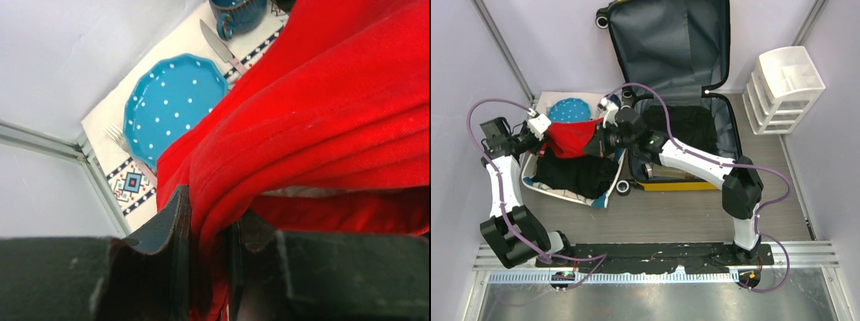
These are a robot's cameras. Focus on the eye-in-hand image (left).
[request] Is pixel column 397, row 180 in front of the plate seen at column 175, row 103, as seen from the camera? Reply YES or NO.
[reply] YES.
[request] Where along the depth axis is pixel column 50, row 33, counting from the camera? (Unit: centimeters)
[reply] 38.9 cm.
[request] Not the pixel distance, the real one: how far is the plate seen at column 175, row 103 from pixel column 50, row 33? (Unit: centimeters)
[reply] 21.1 cm.
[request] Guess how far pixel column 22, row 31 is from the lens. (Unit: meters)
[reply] 0.368 m.
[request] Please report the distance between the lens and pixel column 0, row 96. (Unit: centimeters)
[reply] 41.0 cm.
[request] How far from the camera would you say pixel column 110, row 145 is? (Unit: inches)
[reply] 19.4 in.
